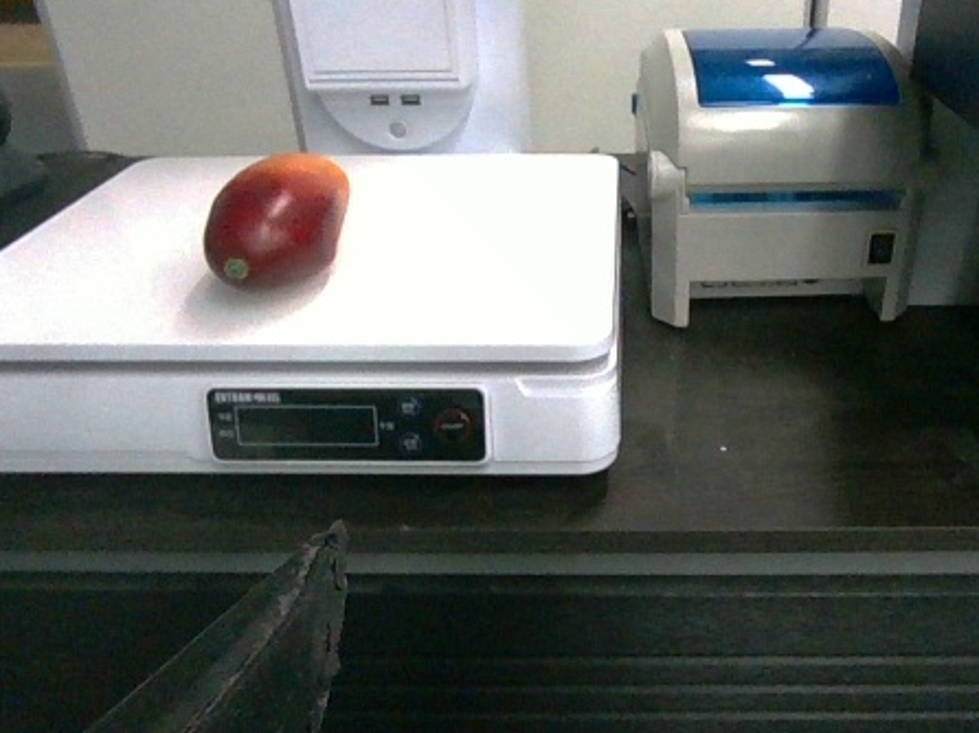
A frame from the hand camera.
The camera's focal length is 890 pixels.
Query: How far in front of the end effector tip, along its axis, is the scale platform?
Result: 270 millimeters
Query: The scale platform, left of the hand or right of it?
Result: left
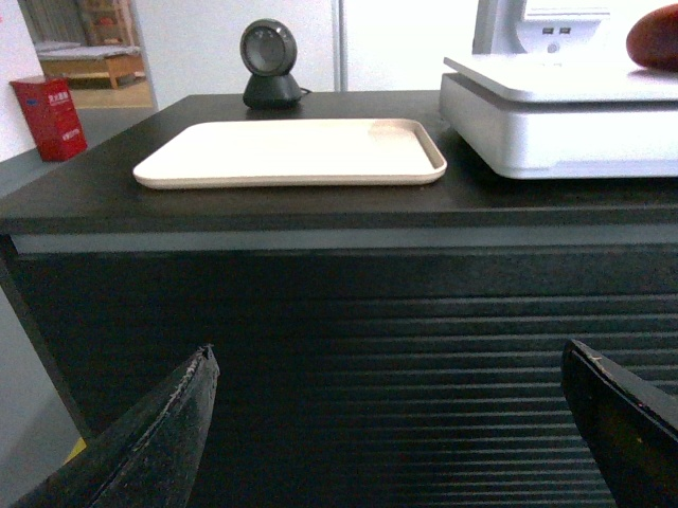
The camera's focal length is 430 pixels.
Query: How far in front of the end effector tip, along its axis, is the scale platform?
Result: 264 millimeters
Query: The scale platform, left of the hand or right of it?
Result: right
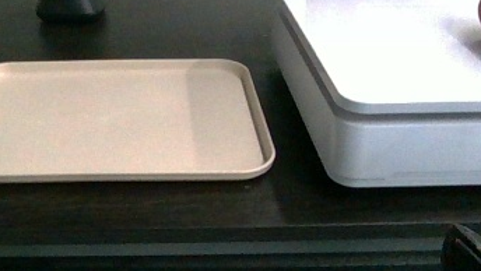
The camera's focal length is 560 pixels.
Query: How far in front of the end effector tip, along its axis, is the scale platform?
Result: 266 millimeters
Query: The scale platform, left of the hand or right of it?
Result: right
